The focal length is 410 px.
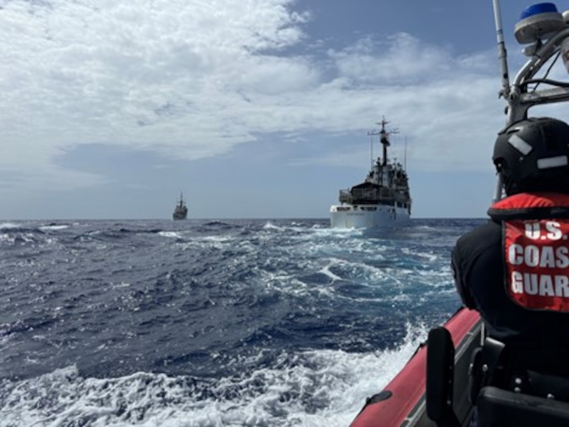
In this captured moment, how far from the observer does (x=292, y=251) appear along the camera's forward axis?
2175cm

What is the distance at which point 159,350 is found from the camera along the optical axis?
7.00 metres

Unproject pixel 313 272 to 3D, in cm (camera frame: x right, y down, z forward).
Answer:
(104, 214, 1481)

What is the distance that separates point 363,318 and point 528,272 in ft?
24.1

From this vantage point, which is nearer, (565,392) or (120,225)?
(565,392)

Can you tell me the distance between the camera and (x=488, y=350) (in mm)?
1848

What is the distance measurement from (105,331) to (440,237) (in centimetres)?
3255

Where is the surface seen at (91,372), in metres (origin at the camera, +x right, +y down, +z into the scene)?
(-2.87, 2.36, 6.04)

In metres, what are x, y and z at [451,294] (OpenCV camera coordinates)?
(4.55, 2.20, 11.08)

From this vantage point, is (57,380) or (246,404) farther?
(57,380)

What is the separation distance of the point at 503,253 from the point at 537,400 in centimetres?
60

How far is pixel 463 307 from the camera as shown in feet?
14.9

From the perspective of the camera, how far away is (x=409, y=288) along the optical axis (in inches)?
470

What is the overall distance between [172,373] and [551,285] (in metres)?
5.47

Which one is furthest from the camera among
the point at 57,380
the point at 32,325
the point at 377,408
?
the point at 32,325

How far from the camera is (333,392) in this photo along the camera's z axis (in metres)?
5.12

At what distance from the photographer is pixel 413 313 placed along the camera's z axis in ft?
29.9

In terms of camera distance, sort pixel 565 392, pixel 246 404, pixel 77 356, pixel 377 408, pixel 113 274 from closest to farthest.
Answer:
pixel 565 392, pixel 377 408, pixel 246 404, pixel 77 356, pixel 113 274

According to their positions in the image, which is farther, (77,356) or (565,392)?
(77,356)

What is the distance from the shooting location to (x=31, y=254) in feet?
73.7

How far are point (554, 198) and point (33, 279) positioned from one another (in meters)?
16.7

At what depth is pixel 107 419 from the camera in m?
4.61

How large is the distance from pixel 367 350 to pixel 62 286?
10.8 metres
